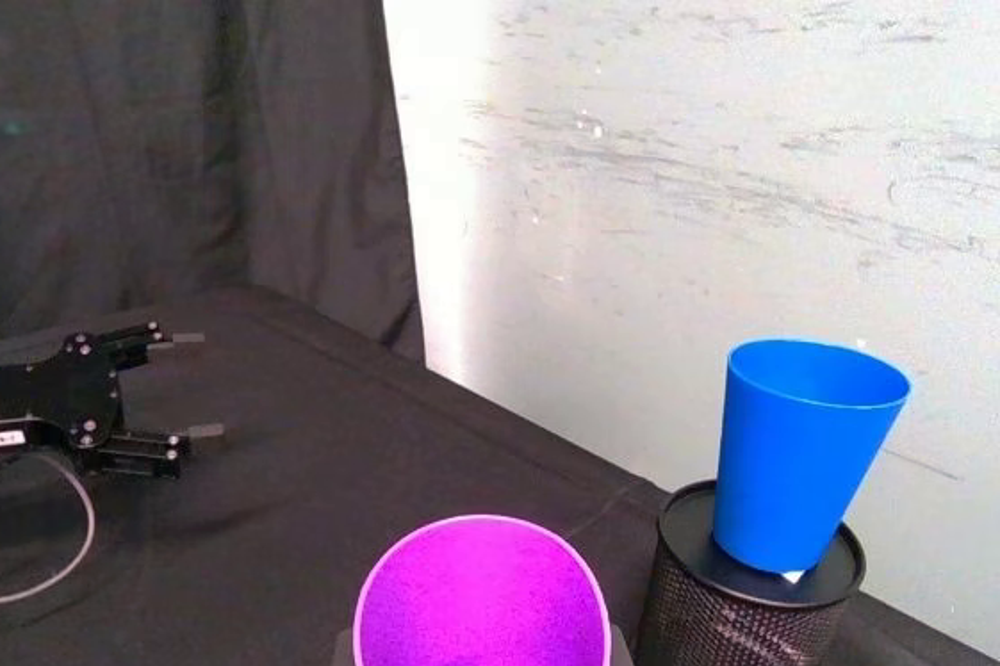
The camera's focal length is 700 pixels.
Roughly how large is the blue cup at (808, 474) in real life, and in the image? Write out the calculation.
True size ~ 9.5 cm
Opposite edges: (800, 571), (821, 344)
Apparent size = sqrt((821 - 800)**2 + (571 - 344)**2) = 228 px
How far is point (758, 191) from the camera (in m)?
0.646
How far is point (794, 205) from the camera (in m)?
0.624
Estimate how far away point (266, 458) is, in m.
0.539
